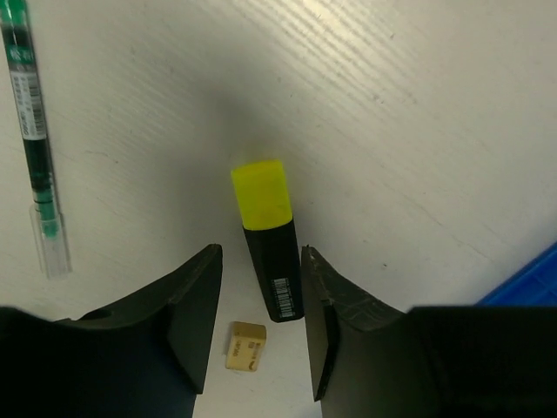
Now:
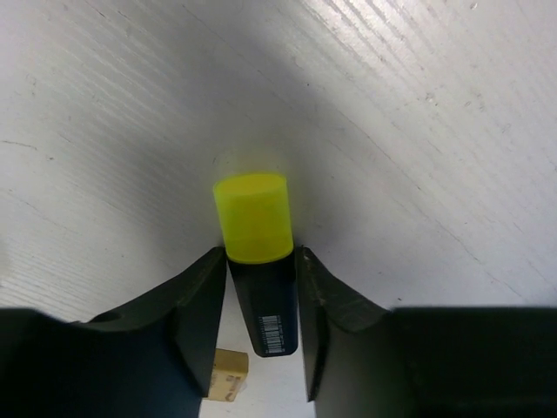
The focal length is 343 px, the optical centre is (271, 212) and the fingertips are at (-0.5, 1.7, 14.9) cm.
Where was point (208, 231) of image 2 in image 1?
[226, 210]
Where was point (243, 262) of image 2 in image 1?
[255, 229]
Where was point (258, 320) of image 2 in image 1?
[271, 283]
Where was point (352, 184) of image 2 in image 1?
[331, 167]
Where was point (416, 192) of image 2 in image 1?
[381, 170]
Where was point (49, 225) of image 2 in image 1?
[110, 215]
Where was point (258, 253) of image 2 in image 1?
[265, 220]
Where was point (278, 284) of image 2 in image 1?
[284, 246]
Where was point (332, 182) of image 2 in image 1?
[317, 167]
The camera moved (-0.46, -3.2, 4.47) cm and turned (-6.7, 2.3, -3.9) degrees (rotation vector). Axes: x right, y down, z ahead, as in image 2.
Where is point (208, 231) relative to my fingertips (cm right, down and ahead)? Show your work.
Match in image 1: (226, 210)
Lens distortion: small
Without the rotation = (226, 210) rotated by (6.7, -2.3, 3.9) degrees = (213, 166)
Parallax in y = 166 - 231 = -65 px
Pixels from centre = 166 - 212 = -46 px
Depth = (focal length × move down - pixels from centre × move ahead) / parallax = (343 × (-3.2) - (-46) × 4.47) / (-65) = (-1097.6 - (-205.62)) / (-65) = -891.98 / (-65) = 13.7 cm
Right of the camera = (x - centre x) × depth / focal length = (208 - 271) × 13.7 / 343 = -2.5 cm
Down from the camera = (y - centre y) × depth / focal length = (231 - 212) × 13.7 / 343 = 0.8 cm
From the fingertips = (right, down, depth) - fingertips = (-2.5, 0.8, 13.7) - (-0.5, 1.7, 14.9) = (-2.0, -0.9, -1.2) cm
Between the fingers? maybe
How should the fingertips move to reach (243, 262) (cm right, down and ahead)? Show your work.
Match in image 1: (255, 229)
Lens distortion: small
Without the rotation = (255, 229) rotated by (6.7, -2.3, 3.9) degrees = (241, 187)
Parallax in y = 187 - 262 = -75 px
Pixels from centre = 187 - 212 = -25 px
Depth = (focal length × move down - pixels from centre × move ahead) / parallax = (343 × (-3.2) - (-25) × 4.47) / (-75) = (-1097.6 - (-111.75)) / (-75) = -985.85 / (-75) = 13.1 cm
Right of the camera = (x - centre x) × depth / focal length = (243 - 271) × 13.1 / 343 = -1.1 cm
Down from the camera = (y - centre y) × depth / focal length = (262 - 212) × 13.1 / 343 = 1.9 cm
From the fingertips = (right, down, depth) - fingertips = (-1.1, 1.9, 13.1) - (-0.5, 1.7, 14.9) = (-0.6, 0.2, -1.8) cm
Between the fingers? maybe
